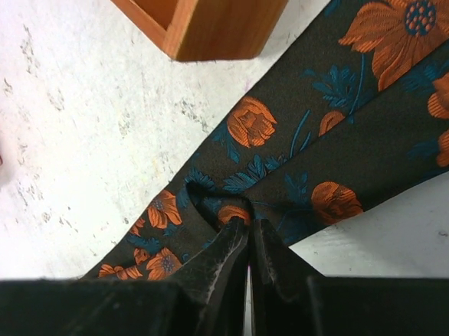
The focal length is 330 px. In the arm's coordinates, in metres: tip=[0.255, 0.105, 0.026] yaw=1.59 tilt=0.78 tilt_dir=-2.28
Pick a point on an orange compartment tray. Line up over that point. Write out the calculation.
Orange compartment tray: pixel (217, 33)
Going straight down, the gripper lands at: (267, 209)
Offset right in the picture ≈ -0.004 m
Offset up in the picture ≈ 0.077 m
Picture right, in the arm's axes = (cos(yaw), sin(yaw)) = (cos(1.59), sin(1.59)) = (-0.019, 1.000)
Picture up, in the arm's axes = (-sin(yaw), cos(yaw)) = (-1.000, -0.019)
Move = offset right · picture right + offset up · picture up = -0.004 · (-0.019, 1.000) + 0.077 · (-1.000, -0.019) = (-0.077, -0.005) m
Target = tip + move = (0.255, 0.105) + (-0.077, -0.005) = (0.178, 0.100) m
Distance to move = √((-0.077)² + (-0.005)²) = 0.077 m
Already lined up (within 0.02 m)? 0.077 ≥ 0.02, so no
